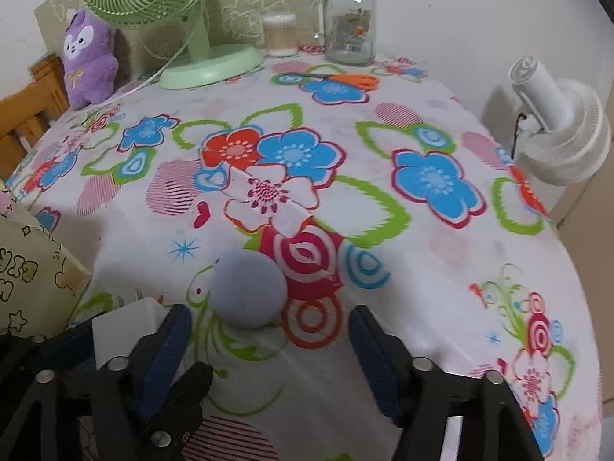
### Judging by the image, which way, down or up, should the grey-blue ball go to reach the small jar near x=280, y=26?
up

### The grey-blue ball is where the purple plush has to end up. Which way does it move, left or right?
right

### Is the small jar to the right of the purple plush or to the left of it, in the image?
right

### In comparison to the grey-blue ball, how is the small jar placed relative to the camera: closer or farther?
farther

